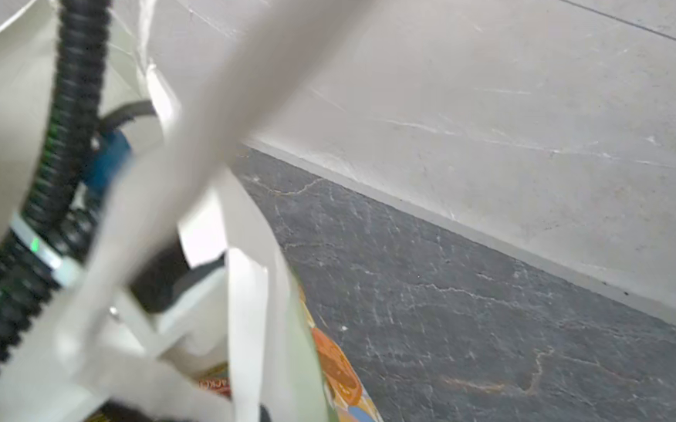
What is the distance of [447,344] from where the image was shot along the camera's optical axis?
46.6 centimetres

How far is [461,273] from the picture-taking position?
52.7 centimetres

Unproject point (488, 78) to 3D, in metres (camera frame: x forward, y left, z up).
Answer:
(0.503, -0.135, 0.119)

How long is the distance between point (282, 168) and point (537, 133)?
246mm

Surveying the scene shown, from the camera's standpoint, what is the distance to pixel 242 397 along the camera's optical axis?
87mm

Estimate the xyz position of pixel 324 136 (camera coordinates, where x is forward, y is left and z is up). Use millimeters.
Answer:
(564, 19, 78)

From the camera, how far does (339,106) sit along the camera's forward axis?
0.540 meters

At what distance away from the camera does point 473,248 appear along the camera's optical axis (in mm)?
557

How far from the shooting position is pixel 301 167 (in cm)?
56.0

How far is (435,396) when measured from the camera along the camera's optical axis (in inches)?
16.88

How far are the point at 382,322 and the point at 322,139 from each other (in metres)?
0.199

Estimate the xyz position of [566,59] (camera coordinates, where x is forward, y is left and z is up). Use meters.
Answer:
(0.484, -0.194, 0.128)

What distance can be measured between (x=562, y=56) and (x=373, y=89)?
0.542ft

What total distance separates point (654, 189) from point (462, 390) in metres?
0.272

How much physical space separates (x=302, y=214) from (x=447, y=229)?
154mm

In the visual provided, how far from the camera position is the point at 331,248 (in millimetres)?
487

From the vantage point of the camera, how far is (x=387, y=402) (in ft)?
1.342

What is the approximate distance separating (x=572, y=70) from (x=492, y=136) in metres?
0.089
